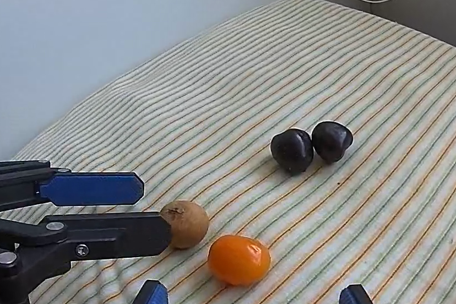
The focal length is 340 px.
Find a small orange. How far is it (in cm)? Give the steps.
Location: (239, 260)
Edges: (208, 255), (269, 268)
Apparent size = sqrt((269 - 208)**2 + (268 - 255)**2) = 62 px
Actual size ~ 2.9 cm
Distance = focal length * actual size / apparent size = 340 * 2.9 / 62 = 15.9 cm
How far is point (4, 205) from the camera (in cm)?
14.4
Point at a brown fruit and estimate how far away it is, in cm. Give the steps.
Location: (188, 223)
Edges: (180, 200), (194, 246)
Apparent size = sqrt((194 - 180)**2 + (246 - 200)**2) = 48 px
Actual size ~ 2.5 cm
Distance = focal length * actual size / apparent size = 340 * 2.5 / 48 = 17.7 cm
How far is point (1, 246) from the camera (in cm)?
9.6
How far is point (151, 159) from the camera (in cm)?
22.9
